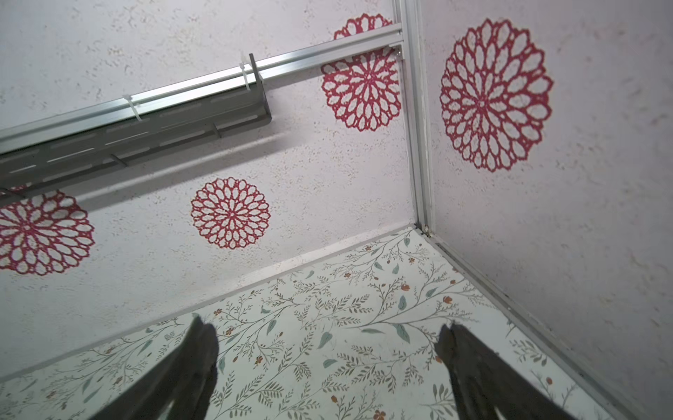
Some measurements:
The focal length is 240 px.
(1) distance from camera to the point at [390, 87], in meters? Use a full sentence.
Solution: Relative to the camera, the point at [390, 87] sits at a depth of 0.525 m.
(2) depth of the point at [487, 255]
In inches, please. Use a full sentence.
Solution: Along the camera's viewing axis, the point at [487, 255] is 18.3 in out.
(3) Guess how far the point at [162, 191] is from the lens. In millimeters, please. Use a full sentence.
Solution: The depth of the point at [162, 191] is 499 mm.
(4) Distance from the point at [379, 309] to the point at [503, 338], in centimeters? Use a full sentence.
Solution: The distance from the point at [503, 338] to the point at [379, 309] is 18.3 cm.
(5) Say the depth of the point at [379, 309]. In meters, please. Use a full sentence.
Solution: Measured from the camera, the point at [379, 309] is 0.426 m away.
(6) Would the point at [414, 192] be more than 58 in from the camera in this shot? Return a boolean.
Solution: False
